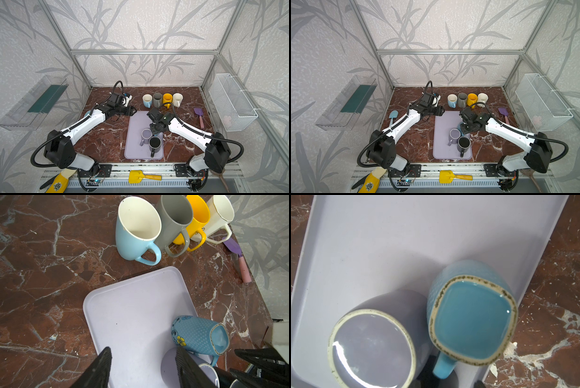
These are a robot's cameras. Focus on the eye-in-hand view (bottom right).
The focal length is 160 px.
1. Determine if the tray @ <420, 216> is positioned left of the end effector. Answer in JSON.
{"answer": true}
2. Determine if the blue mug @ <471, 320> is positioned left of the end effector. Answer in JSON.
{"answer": false}
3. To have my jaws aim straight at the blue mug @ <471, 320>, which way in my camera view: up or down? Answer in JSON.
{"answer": "up"}
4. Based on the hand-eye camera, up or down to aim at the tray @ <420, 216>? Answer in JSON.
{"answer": "up"}
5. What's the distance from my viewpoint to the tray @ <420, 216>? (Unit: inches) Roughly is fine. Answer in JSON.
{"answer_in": 8}
